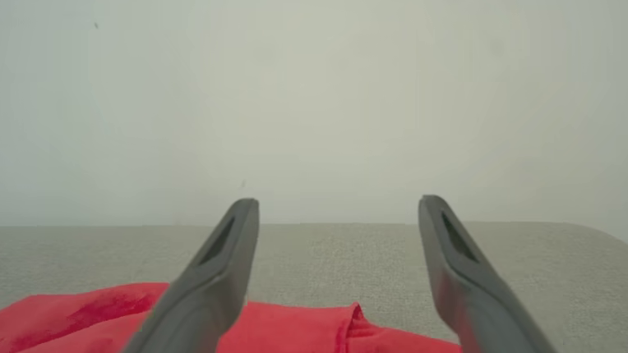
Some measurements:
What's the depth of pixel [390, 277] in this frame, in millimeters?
About 366 millimeters

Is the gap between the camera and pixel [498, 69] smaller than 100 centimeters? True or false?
True

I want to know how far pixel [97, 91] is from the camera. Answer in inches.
About 25.1 inches

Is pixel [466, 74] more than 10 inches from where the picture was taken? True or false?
True

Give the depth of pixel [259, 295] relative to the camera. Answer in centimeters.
About 35.2 centimeters

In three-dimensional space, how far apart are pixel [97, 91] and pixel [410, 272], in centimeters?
About 53.4 centimeters

